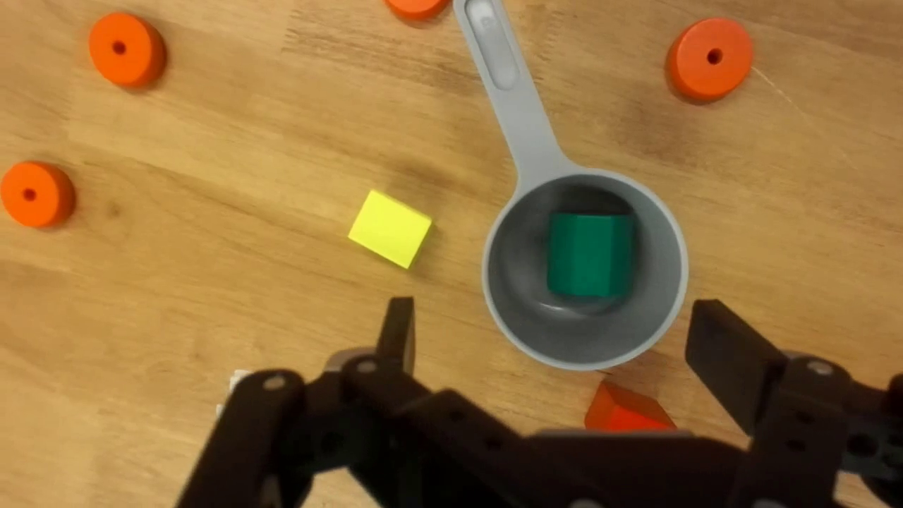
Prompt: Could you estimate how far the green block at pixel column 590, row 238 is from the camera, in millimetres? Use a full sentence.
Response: The distance from the camera to the green block at pixel column 590, row 238 is 233 mm.

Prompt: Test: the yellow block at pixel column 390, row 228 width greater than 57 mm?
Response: no

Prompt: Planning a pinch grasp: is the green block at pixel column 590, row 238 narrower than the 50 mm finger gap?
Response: yes

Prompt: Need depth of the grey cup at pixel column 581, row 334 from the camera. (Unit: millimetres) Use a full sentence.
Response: The camera is separated from the grey cup at pixel column 581, row 334 by 254 mm.

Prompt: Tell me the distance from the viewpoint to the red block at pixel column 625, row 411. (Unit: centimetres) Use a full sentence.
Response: From the lens, the red block at pixel column 625, row 411 is about 25.1 cm away.

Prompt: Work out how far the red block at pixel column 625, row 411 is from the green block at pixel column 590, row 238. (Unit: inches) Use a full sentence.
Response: Taking depth into account, the red block at pixel column 625, row 411 and the green block at pixel column 590, row 238 are 3.5 in apart.

